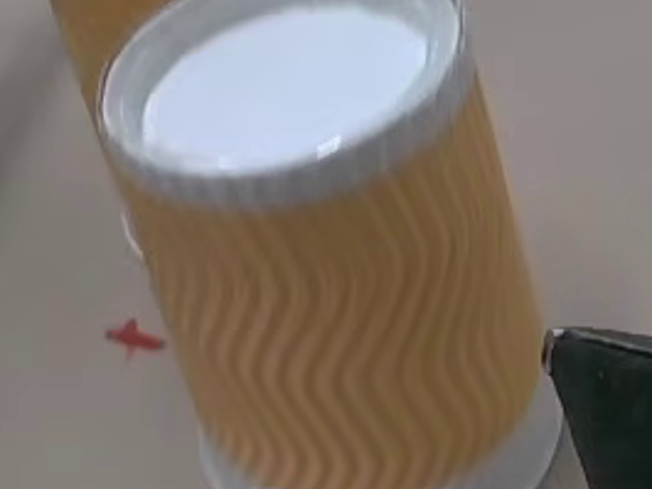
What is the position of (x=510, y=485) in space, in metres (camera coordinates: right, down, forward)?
(0.031, 0.041, 0.172)

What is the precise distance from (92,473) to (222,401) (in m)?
0.054

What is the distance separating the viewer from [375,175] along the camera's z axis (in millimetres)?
126

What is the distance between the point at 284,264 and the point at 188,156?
0.019m

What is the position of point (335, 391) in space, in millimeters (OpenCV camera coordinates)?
(1, 22, 145)

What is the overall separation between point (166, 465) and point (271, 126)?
0.091 m

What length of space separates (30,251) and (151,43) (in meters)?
0.116

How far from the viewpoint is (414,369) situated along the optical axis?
14.6 centimetres

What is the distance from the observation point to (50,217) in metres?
0.257

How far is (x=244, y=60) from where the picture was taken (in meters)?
0.144

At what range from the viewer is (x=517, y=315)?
160 millimetres

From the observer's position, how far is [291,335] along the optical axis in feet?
0.457

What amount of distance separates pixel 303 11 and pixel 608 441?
8.3 centimetres

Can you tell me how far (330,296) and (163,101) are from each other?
37 mm

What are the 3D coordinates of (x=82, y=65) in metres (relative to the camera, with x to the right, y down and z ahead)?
(-0.051, -0.038, 0.202)

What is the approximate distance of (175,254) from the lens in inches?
5.50

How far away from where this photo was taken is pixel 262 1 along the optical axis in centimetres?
15.3

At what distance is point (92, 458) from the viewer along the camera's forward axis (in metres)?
0.198
